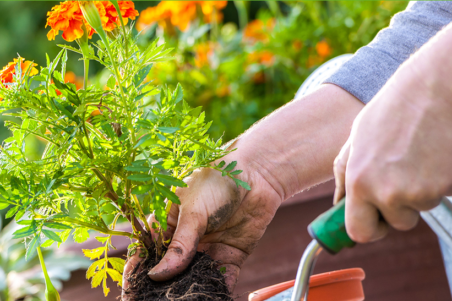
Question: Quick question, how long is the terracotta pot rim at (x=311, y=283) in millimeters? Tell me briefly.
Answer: Maybe 101 mm.

